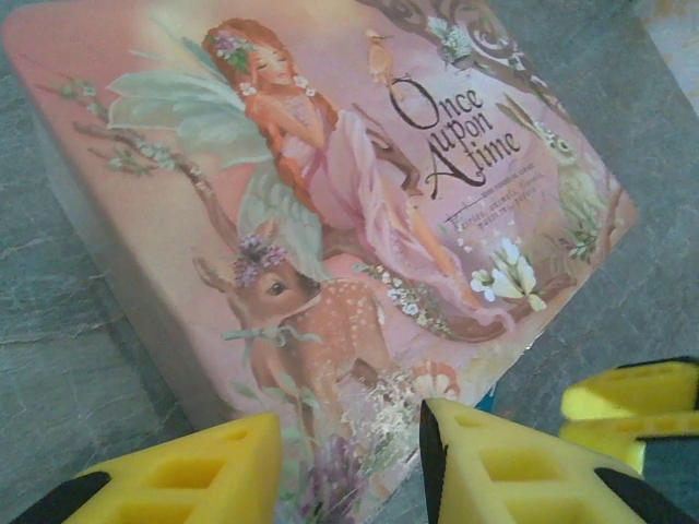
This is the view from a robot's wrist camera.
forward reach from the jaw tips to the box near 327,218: 7 centimeters
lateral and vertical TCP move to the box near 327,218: Left by 1 centimeter and up by 2 centimeters
